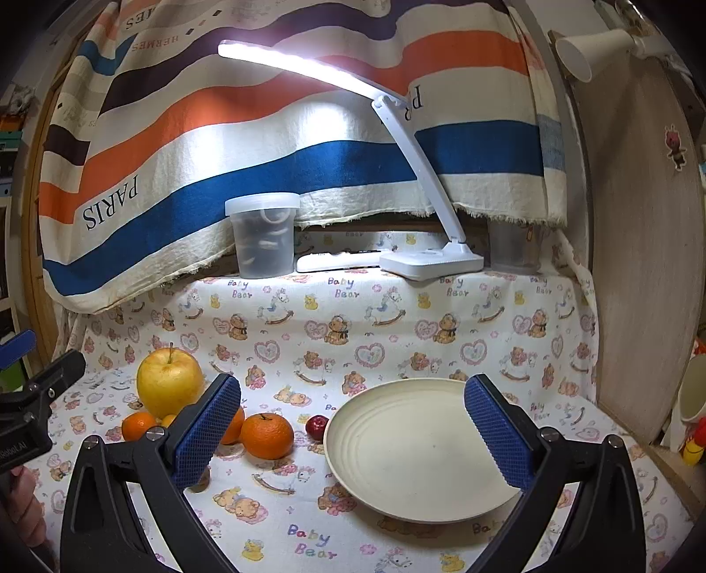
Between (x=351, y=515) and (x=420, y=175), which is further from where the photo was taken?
(x=420, y=175)

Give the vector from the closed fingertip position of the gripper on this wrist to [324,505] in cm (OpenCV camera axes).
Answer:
(-2.3, 12.4, 3.4)

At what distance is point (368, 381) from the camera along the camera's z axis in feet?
1.07

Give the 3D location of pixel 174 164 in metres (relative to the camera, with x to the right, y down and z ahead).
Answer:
(-0.238, -0.177, 0.270)

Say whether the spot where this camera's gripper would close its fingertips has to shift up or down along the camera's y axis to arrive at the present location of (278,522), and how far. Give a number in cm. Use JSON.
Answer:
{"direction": "down", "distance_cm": 13.0}

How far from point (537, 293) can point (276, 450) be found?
35.4cm

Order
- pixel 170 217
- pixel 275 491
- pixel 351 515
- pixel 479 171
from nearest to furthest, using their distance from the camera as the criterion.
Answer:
pixel 351 515 < pixel 275 491 < pixel 479 171 < pixel 170 217

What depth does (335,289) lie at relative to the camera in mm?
316

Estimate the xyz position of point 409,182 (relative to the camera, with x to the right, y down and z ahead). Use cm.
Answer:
(8.6, -17.4, 37.9)

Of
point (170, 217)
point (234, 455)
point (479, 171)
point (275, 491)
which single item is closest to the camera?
point (275, 491)

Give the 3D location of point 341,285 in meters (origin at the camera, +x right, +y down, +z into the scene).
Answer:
(-0.013, -0.014, 0.316)

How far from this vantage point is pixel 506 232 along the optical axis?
1.039 ft

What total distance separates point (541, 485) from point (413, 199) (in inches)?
15.59

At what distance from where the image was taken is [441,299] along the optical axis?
31.0cm

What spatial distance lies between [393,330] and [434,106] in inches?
11.23

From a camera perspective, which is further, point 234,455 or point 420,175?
point 420,175

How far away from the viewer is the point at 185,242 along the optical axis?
0.989 ft

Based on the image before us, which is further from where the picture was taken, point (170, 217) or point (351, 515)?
point (170, 217)

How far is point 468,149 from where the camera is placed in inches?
10.22

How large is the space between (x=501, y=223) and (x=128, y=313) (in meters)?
0.60

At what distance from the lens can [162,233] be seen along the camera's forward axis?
11.36 inches

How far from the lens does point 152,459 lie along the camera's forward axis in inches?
1.89

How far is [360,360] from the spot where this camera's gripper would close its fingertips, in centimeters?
20.3

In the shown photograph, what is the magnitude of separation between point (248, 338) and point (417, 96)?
39.1 cm

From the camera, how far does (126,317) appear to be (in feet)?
1.14

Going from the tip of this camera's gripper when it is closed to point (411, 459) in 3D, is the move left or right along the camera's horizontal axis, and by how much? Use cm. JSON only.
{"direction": "right", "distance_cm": 5.0}

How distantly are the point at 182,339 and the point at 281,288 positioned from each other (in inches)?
7.50
